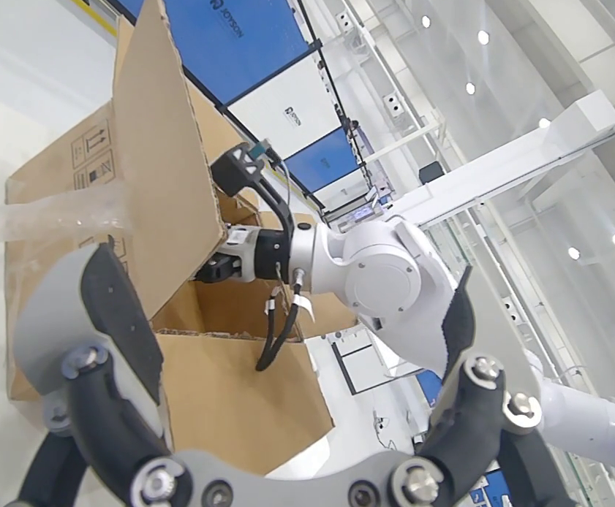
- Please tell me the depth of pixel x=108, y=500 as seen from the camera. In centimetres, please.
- 31 centimeters
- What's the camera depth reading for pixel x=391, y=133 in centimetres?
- 643 centimeters
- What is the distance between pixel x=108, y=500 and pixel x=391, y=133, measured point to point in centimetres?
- 680 centimeters
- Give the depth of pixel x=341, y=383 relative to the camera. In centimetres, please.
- 312 centimeters
